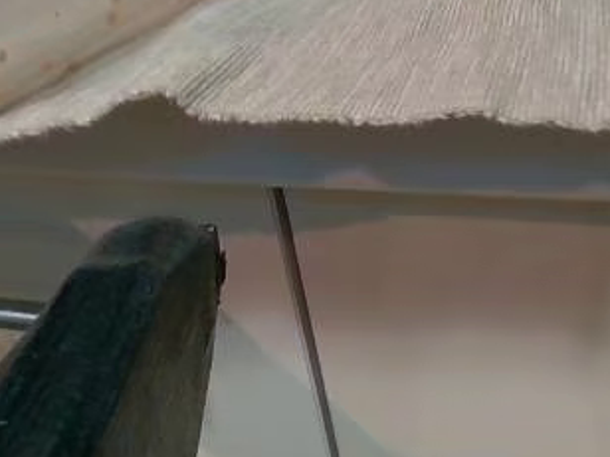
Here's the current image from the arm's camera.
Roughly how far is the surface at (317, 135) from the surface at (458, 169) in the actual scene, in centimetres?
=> 3.7
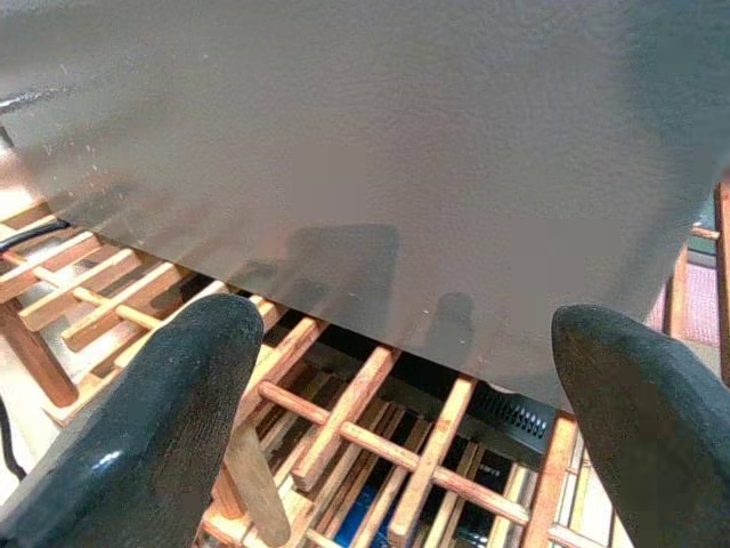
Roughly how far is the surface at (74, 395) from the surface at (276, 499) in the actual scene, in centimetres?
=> 27.2
